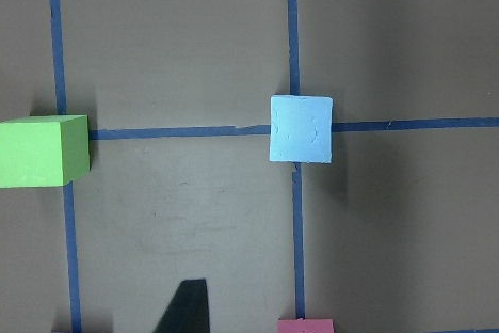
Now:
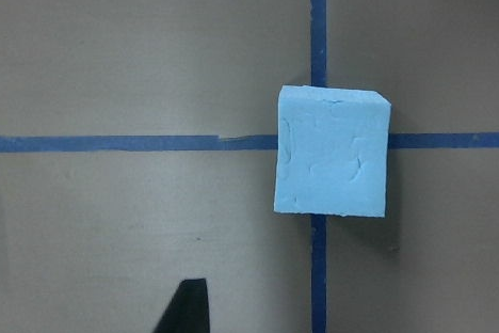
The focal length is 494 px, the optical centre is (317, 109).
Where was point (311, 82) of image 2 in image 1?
[290, 92]
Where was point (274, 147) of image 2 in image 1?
[268, 131]
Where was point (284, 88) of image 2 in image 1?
[273, 96]
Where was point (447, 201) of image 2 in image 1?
[375, 163]
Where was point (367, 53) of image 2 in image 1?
[322, 74]
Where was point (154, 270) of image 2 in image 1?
[195, 211]
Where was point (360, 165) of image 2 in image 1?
[317, 134]
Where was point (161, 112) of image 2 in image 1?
[200, 112]
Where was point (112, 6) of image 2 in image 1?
[172, 51]
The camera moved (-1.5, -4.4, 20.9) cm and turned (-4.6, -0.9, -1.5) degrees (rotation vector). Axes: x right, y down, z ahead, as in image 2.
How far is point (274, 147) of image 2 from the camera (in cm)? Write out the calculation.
In image 1: (268, 131)
Lens distortion: small
Without the rotation = (268, 131) rotated by (4.6, 0.9, 1.5) degrees = (276, 90)
Disparity in y = 90 - 147 = -57 px
Pixels from centre = 90 - 109 = -19 px
Depth = (focal length * move down - pixels from centre * move ahead) / disparity = (494 * (-4.4) - (-19) * 20.9) / (-57) = (-2173.6 - (-397.1)) / (-57) = -1776.5 / (-57) = 31.2 cm
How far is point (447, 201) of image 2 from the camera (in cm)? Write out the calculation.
In image 1: (375, 163)
Lens distortion: small
Without the rotation = (375, 163) rotated by (4.6, 0.9, 1.5) degrees = (382, 125)
Disparity in y = 125 - 201 = -76 px
Pixels from centre = 125 - 109 = 16 px
Depth = (focal length * move down - pixels from centre * move ahead) / disparity = (494 * (-4.4) - 16 * 20.9) / (-76) = (-2173.6 - 334.4) / (-76) = -2508 / (-76) = 33.0 cm
